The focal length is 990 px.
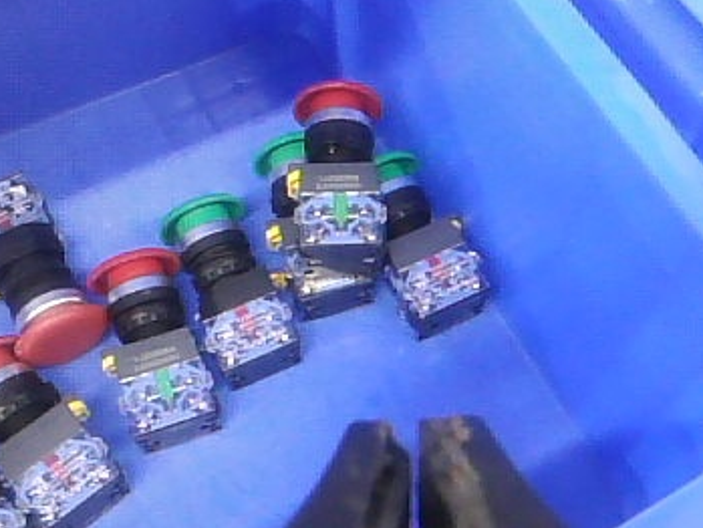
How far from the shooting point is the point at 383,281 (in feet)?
1.44

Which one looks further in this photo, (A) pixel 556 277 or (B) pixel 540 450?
(B) pixel 540 450

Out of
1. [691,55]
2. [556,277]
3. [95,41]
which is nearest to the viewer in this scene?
[691,55]

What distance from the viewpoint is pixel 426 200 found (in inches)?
17.01

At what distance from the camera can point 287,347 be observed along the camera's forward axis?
15.95 inches

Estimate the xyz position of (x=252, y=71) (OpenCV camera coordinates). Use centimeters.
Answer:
(-4.9, -9.6, 49.5)

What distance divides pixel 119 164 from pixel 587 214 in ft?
0.78

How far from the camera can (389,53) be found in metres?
0.42

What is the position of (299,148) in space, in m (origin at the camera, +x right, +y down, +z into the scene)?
(-0.023, -0.051, 0.435)

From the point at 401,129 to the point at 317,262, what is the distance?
81mm

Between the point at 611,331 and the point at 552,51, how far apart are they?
4.13 inches

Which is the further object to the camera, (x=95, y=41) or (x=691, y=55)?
(x=95, y=41)

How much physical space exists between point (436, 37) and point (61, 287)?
0.18m

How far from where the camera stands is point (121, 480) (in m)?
0.39

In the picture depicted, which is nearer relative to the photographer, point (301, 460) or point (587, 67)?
point (587, 67)

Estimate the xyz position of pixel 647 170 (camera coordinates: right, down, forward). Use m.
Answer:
(0.086, -0.027, 0.283)

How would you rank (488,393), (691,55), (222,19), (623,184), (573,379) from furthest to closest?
(222,19) → (488,393) → (573,379) → (691,55) → (623,184)

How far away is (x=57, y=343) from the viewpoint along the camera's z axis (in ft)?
1.33

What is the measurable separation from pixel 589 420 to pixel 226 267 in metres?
0.16

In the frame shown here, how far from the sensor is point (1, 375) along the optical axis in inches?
15.41

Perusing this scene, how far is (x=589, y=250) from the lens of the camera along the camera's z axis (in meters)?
0.34

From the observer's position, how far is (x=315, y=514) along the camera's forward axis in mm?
101

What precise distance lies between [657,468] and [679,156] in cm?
13.1
